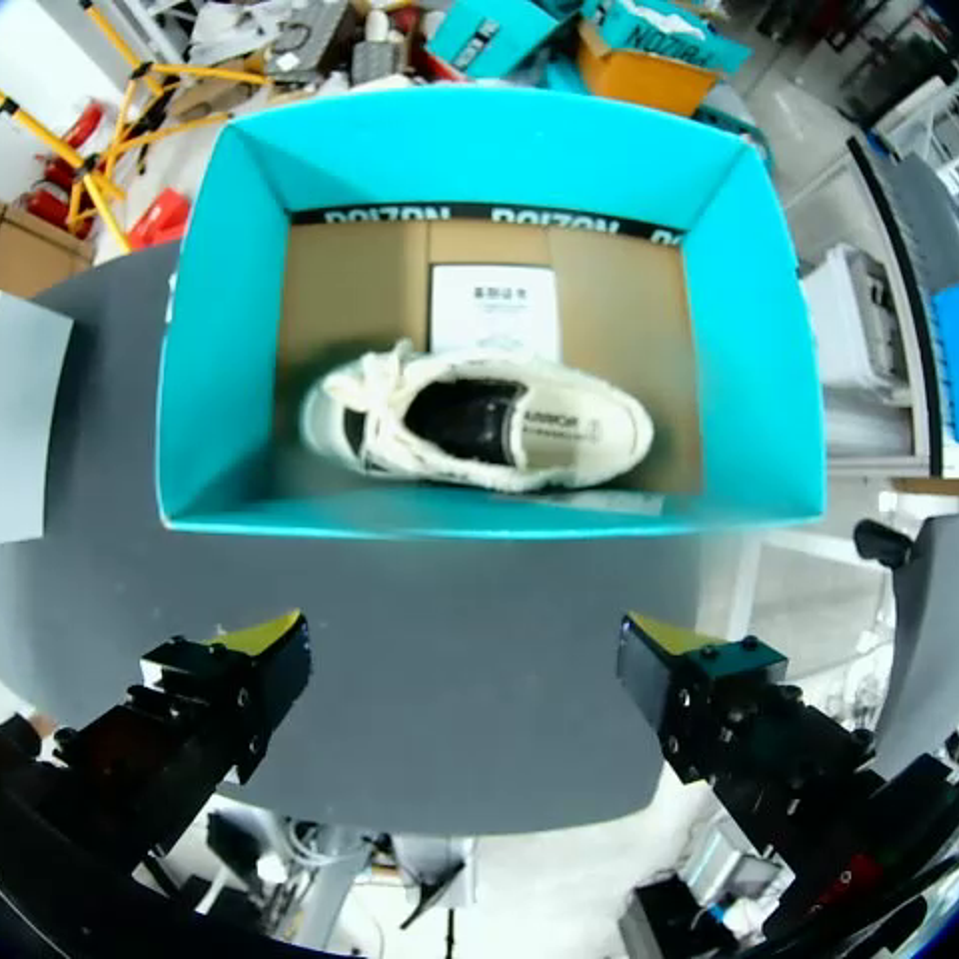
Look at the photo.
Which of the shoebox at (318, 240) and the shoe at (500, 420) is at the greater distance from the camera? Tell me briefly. The shoebox is farther.
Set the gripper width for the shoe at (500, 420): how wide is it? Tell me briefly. Around 8.4 cm across.
